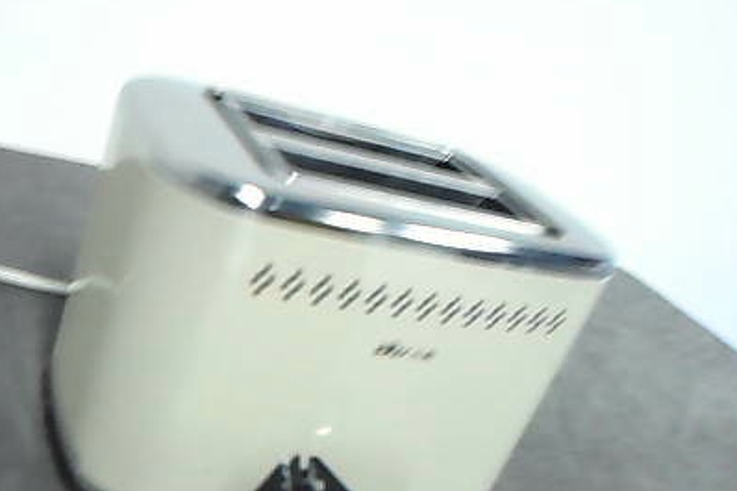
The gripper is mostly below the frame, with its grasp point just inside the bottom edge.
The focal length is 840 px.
> Robot self-check: advance 40 cm in gripper direction; still short of the toaster?
A) Yes
B) No
B) No
> How much left-right adjustment before the fingers are lined up with the toaster? (in cm)
right 0.2 cm
